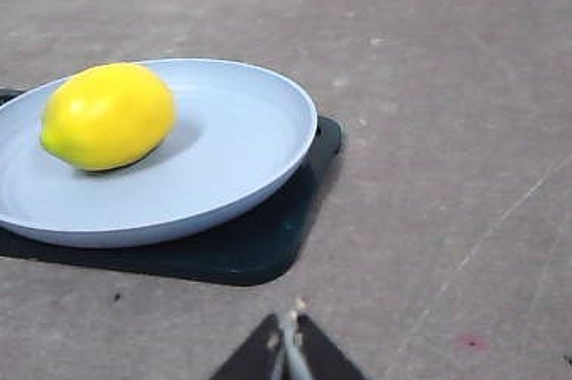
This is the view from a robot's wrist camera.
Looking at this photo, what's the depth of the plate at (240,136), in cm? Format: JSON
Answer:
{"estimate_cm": 42.8}
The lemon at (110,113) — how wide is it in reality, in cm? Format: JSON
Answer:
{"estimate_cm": 7.2}
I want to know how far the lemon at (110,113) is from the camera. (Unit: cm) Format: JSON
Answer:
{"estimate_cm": 37.8}
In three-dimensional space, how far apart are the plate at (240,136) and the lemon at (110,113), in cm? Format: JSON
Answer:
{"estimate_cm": 8.3}
